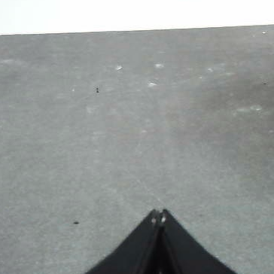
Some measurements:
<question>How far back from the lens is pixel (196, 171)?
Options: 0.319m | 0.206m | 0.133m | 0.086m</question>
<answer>0.319m</answer>
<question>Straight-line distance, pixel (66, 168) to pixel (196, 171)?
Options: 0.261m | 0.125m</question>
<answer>0.125m</answer>
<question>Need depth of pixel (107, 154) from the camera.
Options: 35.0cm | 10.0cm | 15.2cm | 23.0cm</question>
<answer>35.0cm</answer>
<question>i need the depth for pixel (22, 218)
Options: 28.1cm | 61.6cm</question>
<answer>28.1cm</answer>
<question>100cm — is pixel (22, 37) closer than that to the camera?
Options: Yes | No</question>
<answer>Yes</answer>
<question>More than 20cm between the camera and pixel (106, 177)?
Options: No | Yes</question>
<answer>Yes</answer>
